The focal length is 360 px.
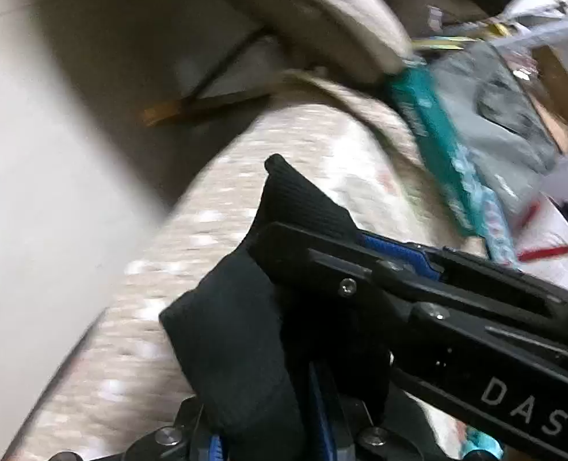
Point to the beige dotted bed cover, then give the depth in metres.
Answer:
(170,280), 0.211 metres

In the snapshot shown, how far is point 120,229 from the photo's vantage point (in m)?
0.527

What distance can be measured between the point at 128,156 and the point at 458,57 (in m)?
0.748

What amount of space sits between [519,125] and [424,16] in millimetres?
342

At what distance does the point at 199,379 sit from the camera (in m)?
0.087

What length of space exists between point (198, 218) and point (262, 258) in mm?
152

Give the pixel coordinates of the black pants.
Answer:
(239,337)

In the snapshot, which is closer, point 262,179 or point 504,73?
point 262,179

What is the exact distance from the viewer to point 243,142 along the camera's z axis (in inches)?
14.38

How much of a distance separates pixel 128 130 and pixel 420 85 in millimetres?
511

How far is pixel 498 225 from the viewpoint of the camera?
683mm

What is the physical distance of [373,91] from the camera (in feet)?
1.663

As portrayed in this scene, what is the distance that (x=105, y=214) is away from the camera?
51.2cm

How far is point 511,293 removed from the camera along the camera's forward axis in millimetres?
116

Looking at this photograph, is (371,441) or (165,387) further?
(165,387)

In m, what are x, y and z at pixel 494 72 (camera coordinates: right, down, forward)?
(0.503, -0.399, 0.687)

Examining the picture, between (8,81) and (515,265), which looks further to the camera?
(515,265)

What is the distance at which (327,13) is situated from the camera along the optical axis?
0.381 metres

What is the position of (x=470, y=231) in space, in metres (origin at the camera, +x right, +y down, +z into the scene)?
(0.339, -0.006, 0.584)
